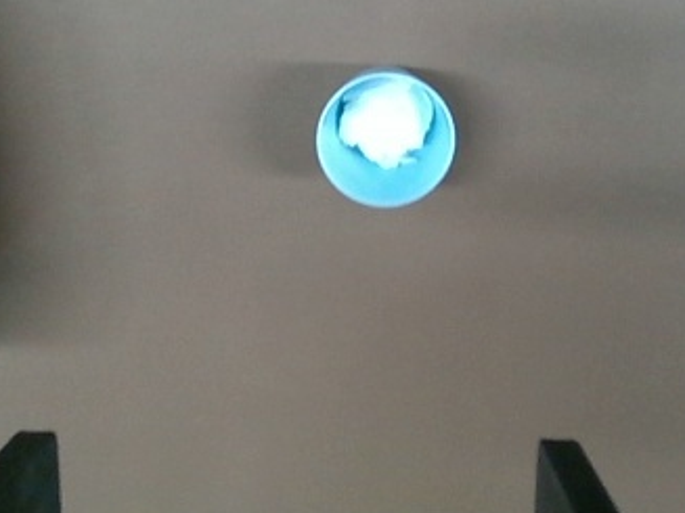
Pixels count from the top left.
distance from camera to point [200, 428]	62.6 cm
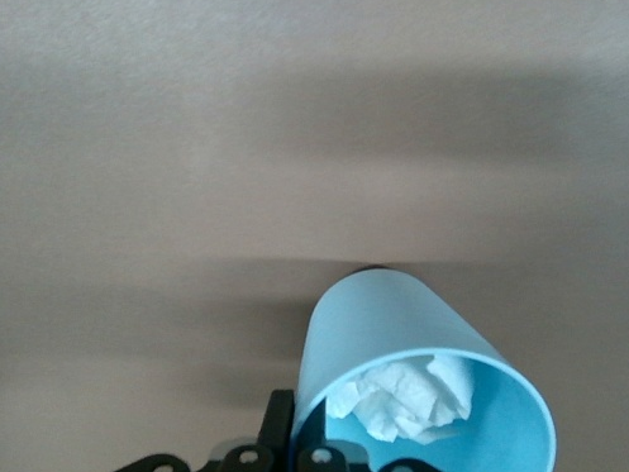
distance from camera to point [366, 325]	15.6 cm
